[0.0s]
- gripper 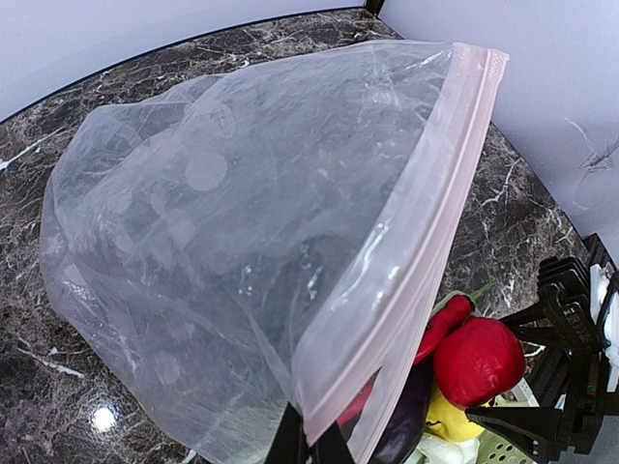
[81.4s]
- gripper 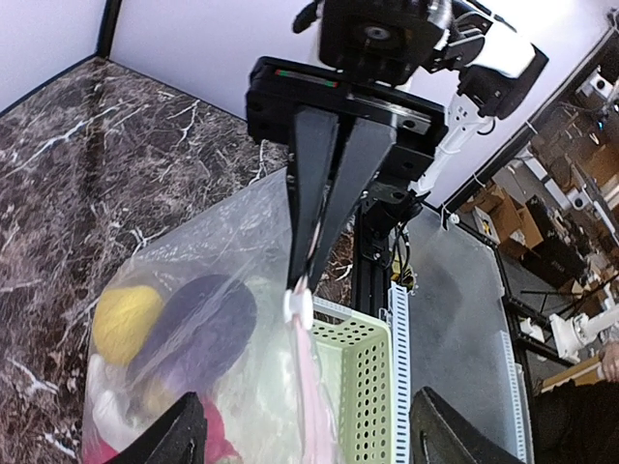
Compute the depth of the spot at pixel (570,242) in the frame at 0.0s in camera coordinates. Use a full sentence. In camera coordinates, the spot at pixel (570,242) in the frame at 0.0s has a depth of 467mm.
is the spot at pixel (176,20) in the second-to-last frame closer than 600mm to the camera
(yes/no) yes
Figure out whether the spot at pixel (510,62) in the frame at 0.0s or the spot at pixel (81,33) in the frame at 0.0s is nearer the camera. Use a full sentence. Depth-wise, of the spot at pixel (81,33) in the frame at 0.0s and the spot at pixel (510,62) in the frame at 0.0s, the nearer is the spot at pixel (81,33) in the frame at 0.0s.
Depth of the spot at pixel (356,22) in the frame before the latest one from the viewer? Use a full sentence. The depth at the spot at pixel (356,22) in the frame before the latest one is 584mm.
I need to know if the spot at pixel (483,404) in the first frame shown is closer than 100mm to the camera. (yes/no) no
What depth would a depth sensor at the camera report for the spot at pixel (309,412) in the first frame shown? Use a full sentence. The depth of the spot at pixel (309,412) in the first frame shown is 77mm.
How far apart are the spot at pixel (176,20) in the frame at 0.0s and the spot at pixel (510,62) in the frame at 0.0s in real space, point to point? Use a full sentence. From the spot at pixel (176,20) in the frame at 0.0s to the spot at pixel (510,62) in the frame at 0.0s it is 612mm.
